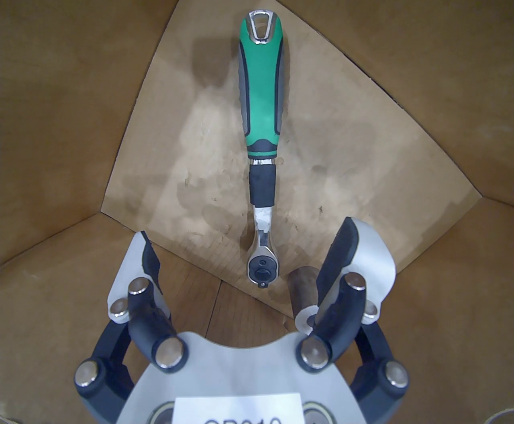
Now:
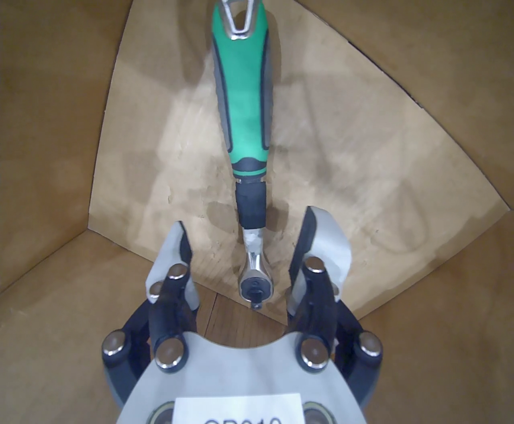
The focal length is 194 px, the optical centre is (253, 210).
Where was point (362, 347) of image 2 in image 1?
on the gripper
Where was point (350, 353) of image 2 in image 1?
on the gripper
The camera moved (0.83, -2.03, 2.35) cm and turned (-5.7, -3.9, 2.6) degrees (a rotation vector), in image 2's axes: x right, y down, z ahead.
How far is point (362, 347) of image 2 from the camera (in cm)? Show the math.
In image 1: it moves with the camera, so can't triangulate
Depth: about 6.9 cm
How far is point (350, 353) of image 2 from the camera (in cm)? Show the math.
In image 1: it moves with the camera, so can't triangulate
Depth: about 7.5 cm
